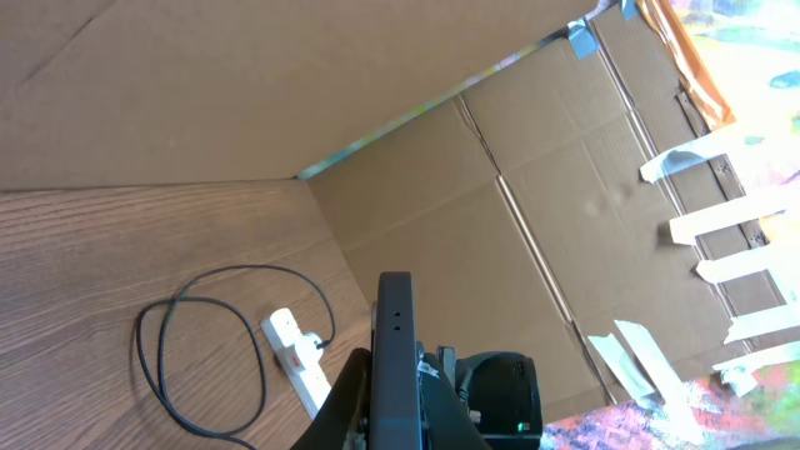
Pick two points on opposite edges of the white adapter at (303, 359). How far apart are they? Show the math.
True size ≈ 6.9 cm
Endpoints: (284, 370), (321, 350)
Size in pixels = sqrt((321 - 284)^2 + (370 - 350)^2) = 42 px
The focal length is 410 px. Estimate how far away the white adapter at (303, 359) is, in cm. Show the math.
Depth = focal length * true size / size in pixels = 410 * 6.9 / 42 = 67.4 cm
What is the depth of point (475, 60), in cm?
80.6
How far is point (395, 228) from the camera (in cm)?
102.4
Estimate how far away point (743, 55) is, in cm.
80.5
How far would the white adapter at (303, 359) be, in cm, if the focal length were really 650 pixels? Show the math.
Depth = focal length * true size / size in pixels = 650 * 6.9 / 42 = 106.8 cm
